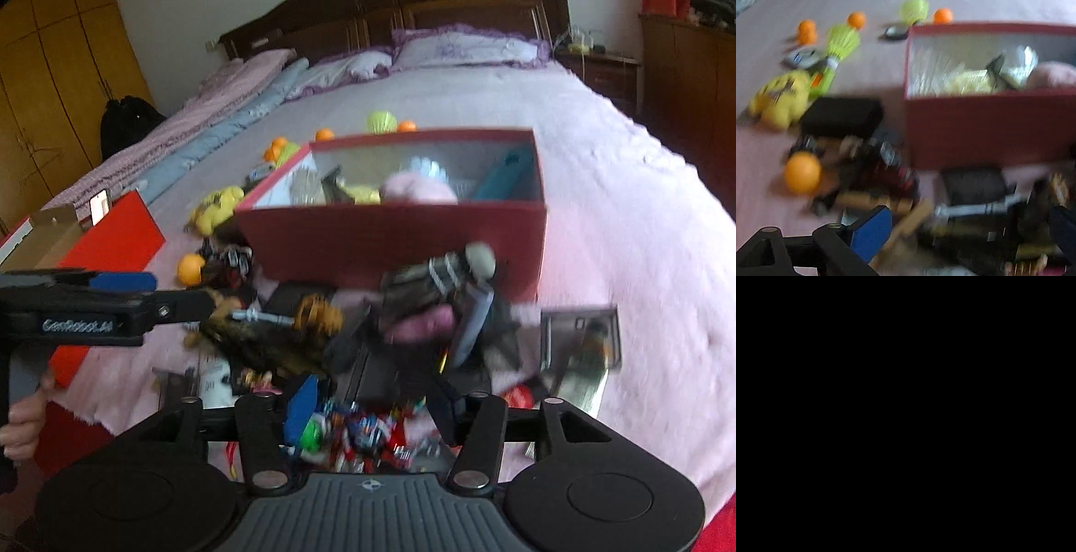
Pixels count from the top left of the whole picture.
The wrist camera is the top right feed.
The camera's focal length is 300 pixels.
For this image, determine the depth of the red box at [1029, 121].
Around 25.4 cm.
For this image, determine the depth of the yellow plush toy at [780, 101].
Around 36.8 cm.
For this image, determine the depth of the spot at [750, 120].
Around 40.3 cm.
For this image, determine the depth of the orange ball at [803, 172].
Around 28.4 cm.
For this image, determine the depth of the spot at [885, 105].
Around 39.9 cm.
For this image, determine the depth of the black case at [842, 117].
Around 34.2 cm.
